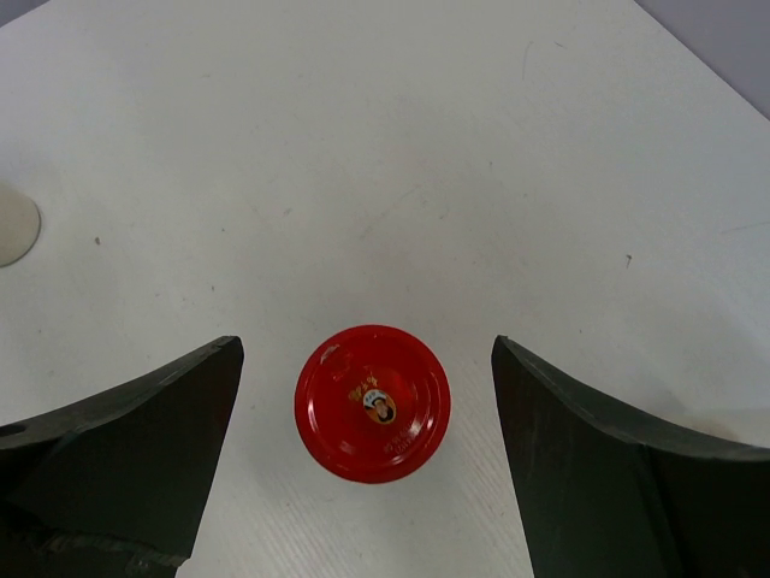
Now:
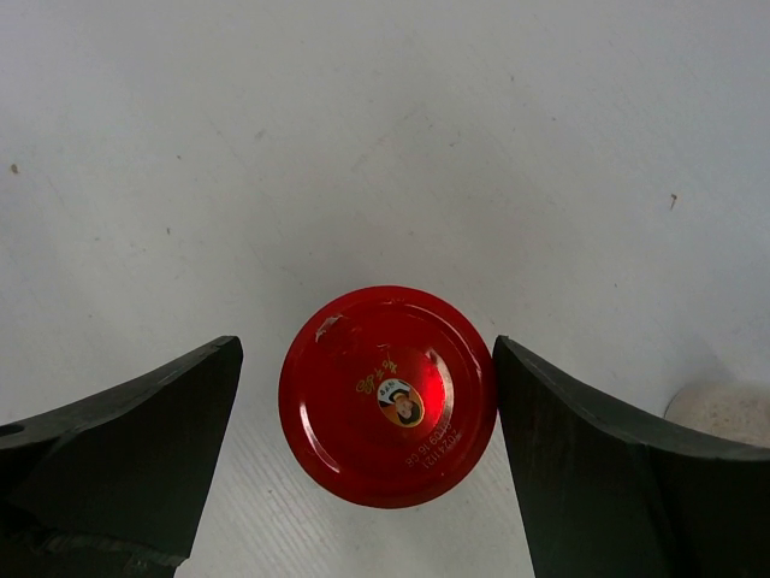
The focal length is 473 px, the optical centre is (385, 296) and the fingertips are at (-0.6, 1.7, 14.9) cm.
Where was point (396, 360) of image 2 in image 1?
[377, 376]
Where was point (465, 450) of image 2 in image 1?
[426, 441]
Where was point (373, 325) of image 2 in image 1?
[361, 352]
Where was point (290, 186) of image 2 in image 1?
[310, 252]
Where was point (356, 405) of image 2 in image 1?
[348, 408]
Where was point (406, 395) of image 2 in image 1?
[383, 401]
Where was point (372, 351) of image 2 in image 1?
[360, 370]
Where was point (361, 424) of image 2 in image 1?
[351, 422]
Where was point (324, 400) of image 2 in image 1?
[324, 405]
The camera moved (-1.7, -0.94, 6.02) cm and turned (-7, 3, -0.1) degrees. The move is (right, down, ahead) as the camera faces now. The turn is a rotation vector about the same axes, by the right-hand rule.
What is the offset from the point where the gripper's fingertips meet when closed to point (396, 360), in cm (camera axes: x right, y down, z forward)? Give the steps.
Match in image 1: (377, 376)
Lens distortion: small
With the camera's turn undone = (377, 376) rotated by (7, -3, 0.1) degrees = (352, 318)
Disparity in x = 352 - 396 = -44 px
Pixels from centre = 352 - 385 = -33 px
Depth = (focal length * move right - pixels from centre * move ahead) / disparity = (473 * (-1.7) - (-33) * 6.02) / (-44) = (-804.1 - (-198.66)) / (-44) = -605.44 / (-44) = 13.8 cm
Right of the camera = (x - centre x) * depth / focal length = (396 - 385) * 13.8 / 473 = 0.3 cm
Down from the camera = (y - centre y) * depth / focal length = (360 - 296) * 13.8 / 473 = 1.9 cm
Offset = (right, down, depth) - fingertips = (0.3, 1.9, 13.8) - (-0.6, 1.7, 14.9) = (0.9, 0.2, -1.1) cm
If I closed now, would that point be between the fingertips? yes
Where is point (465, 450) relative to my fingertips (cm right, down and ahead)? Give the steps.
Match in image 1: (426, 441)
Lens distortion: small
With the camera's turn undone = (426, 441) rotated by (7, -3, 0.1) degrees = (400, 379)
Disparity in y = 379 - 450 = -71 px
Pixels from centre = 379 - 296 = 83 px
Depth = (focal length * move down - pixels from centre * move ahead) / disparity = (473 * (-0.94) - 83 * 6.02) / (-71) = (-444.62 - 499.66) / (-71) = -944.28 / (-71) = 13.3 cm
Right of the camera = (x - centre x) * depth / focal length = (465 - 385) * 13.3 / 473 = 2.2 cm
Down from the camera = (y - centre y) * depth / focal length = (450 - 296) * 13.3 / 473 = 4.3 cm
Offset = (right, down, depth) - fingertips = (2.2, 4.3, 13.3) - (-0.6, 1.7, 14.9) = (2.8, 2.6, -1.6) cm
If I closed now, would that point be between the fingertips? maybe
